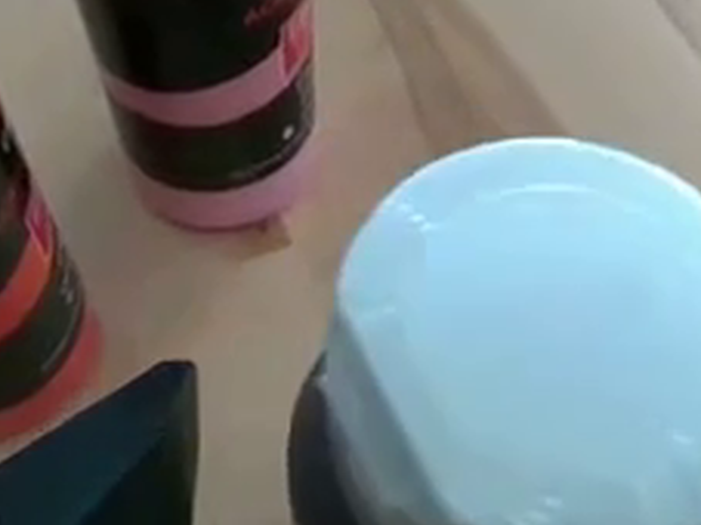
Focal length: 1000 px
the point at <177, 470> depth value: 9.6cm.
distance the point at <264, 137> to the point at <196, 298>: 3.1cm.
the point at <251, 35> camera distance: 13.3cm.
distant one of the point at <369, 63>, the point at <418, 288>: The point at <369, 63>.
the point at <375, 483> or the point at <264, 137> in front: The point at <375, 483>.
